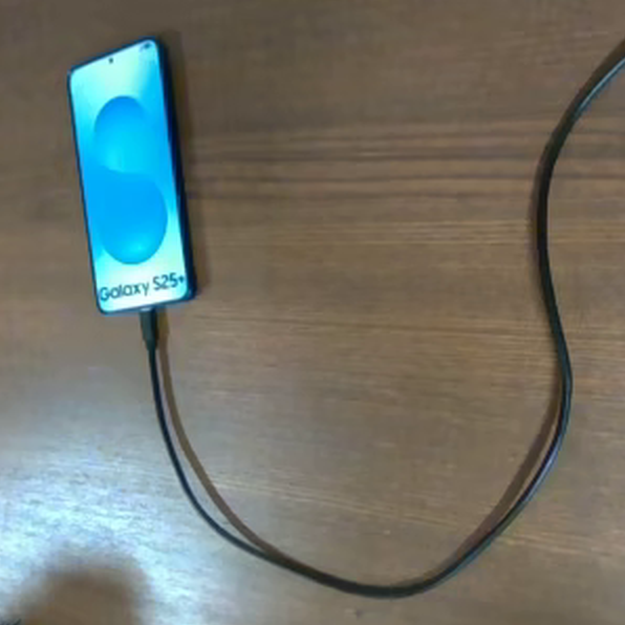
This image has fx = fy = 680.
* **the phone range from camera:** 41.9 cm
